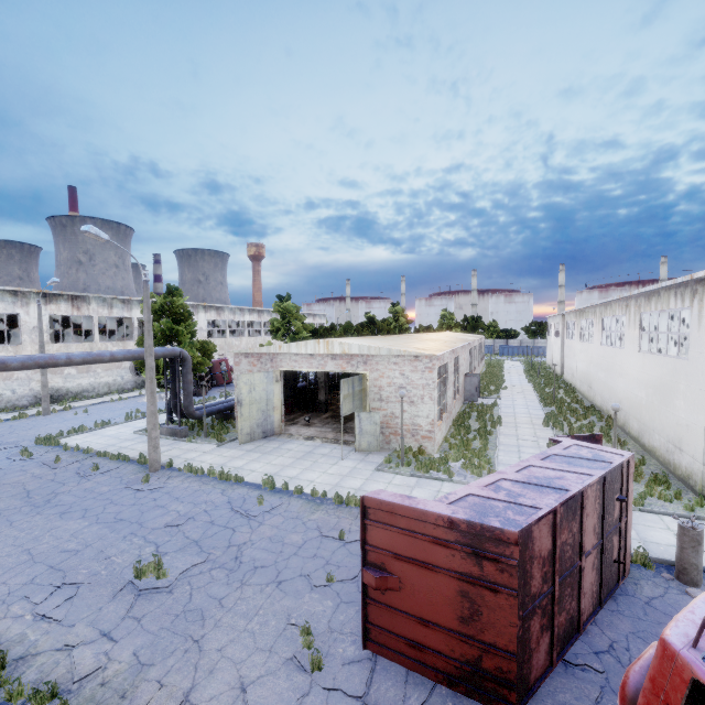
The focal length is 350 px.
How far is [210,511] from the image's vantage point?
1232 centimetres

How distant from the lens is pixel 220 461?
17.1 metres

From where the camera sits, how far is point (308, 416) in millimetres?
23891

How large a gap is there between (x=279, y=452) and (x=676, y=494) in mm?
16476

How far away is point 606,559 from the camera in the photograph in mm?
7926

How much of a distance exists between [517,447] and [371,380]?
8.38m

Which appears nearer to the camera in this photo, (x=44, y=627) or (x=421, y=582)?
(x=421, y=582)

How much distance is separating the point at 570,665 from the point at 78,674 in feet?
29.5

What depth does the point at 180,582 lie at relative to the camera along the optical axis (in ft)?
29.1

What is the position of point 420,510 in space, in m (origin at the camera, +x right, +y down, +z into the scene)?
(1.18, 2.75, 6.13)

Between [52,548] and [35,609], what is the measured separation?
2872mm

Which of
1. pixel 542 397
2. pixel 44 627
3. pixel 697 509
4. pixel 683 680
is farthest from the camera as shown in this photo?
pixel 542 397

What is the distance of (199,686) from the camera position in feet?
20.5

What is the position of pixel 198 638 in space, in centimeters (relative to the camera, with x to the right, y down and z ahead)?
(-315, 586, 723)

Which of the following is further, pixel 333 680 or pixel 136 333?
pixel 136 333

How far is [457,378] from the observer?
89.6ft

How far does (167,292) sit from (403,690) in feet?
75.6

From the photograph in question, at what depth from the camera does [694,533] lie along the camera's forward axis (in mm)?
8383

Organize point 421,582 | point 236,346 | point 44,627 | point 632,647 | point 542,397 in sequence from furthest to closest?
1. point 236,346
2. point 542,397
3. point 44,627
4. point 632,647
5. point 421,582

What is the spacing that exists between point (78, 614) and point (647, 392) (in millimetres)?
23286

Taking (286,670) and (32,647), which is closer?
(286,670)

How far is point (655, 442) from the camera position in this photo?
16484mm

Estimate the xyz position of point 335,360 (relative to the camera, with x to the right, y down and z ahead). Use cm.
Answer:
(-94, 46, 1948)
